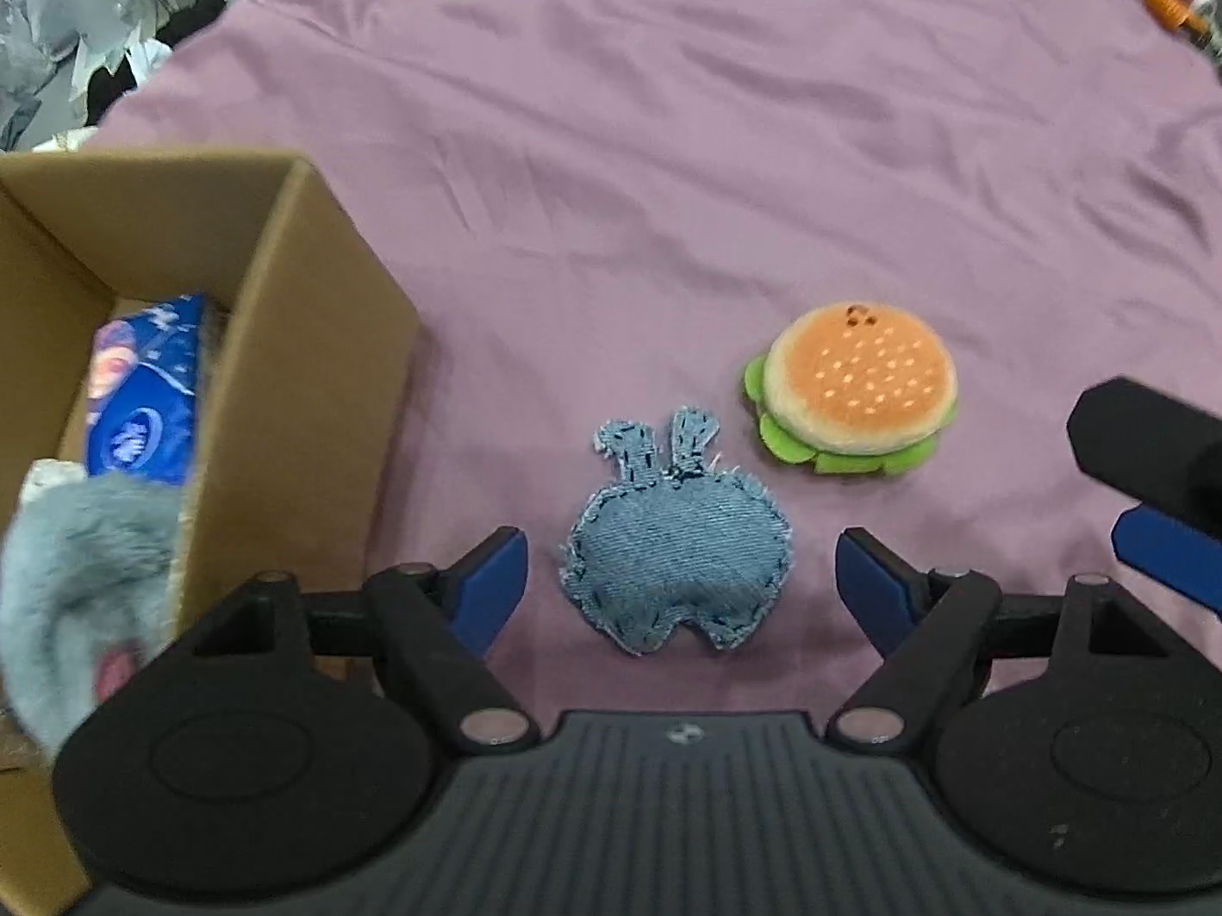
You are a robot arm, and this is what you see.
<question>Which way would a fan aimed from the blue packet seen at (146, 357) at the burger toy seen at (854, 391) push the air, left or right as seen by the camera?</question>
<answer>right</answer>
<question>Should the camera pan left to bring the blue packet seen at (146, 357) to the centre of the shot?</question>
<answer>yes</answer>
